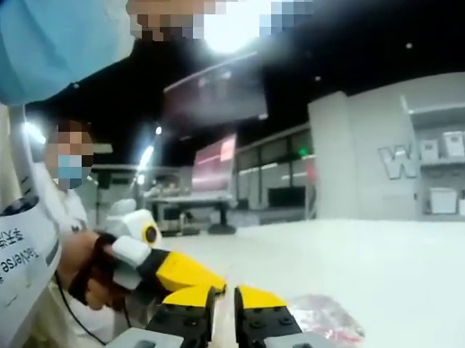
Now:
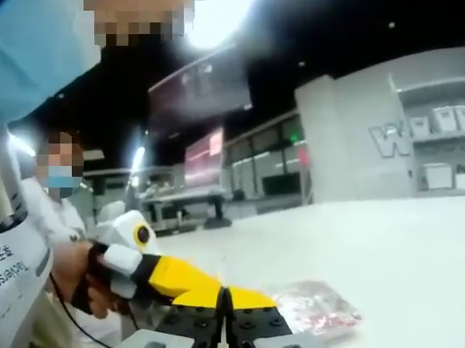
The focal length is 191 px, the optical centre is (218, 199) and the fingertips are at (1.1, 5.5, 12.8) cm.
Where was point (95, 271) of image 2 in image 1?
[100, 260]
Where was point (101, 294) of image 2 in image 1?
[101, 286]
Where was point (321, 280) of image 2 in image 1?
[327, 294]
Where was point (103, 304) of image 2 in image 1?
[102, 295]
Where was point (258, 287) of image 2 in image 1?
[267, 289]
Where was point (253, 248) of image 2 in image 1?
[258, 257]
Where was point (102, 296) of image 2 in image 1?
[102, 287]
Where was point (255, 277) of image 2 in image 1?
[261, 283]
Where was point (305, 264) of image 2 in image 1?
[310, 277]
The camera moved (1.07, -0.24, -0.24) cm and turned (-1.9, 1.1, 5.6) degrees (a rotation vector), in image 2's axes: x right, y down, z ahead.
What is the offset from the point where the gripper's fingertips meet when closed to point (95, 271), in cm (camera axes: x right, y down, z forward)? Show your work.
In image 1: (100, 260)
Lens distortion: too large to triangulate
Estimated depth ≈ 13.9 cm
Right of the camera ≈ -11.2 cm
Down from the camera ≈ 6.6 cm
From the fingertips = (right, down, depth) - fingertips = (-11.2, 6.6, 13.9) - (1.1, 5.5, 12.8) = (-12.3, 1.1, 1.1) cm
Would the fingertips close on that exact spot? no
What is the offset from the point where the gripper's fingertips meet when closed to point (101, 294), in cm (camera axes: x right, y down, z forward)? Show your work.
In image 1: (101, 286)
Lens distortion: too large to triangulate
Estimated depth ≈ 13.9 cm
Right of the camera ≈ -10.9 cm
Down from the camera ≈ 9.0 cm
From the fingertips = (right, down, depth) - fingertips = (-10.9, 9.0, 13.9) - (1.1, 5.5, 12.8) = (-12.0, 3.5, 1.1) cm
Would the fingertips close on that exact spot? no
